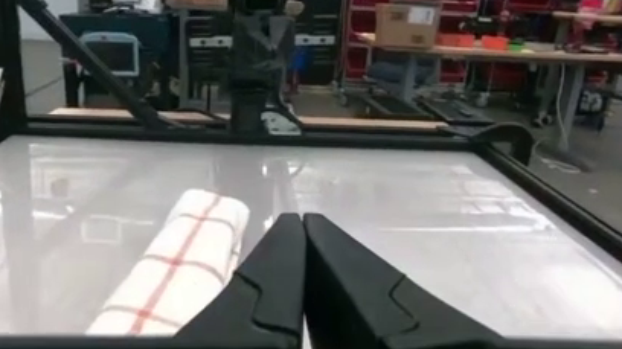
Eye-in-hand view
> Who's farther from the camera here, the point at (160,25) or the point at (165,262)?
The point at (160,25).
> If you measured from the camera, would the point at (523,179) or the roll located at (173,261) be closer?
The roll located at (173,261).
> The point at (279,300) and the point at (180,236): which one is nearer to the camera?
The point at (279,300).
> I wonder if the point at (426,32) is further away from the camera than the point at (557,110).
No.
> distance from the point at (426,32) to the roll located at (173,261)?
Roughly 2.941 meters.
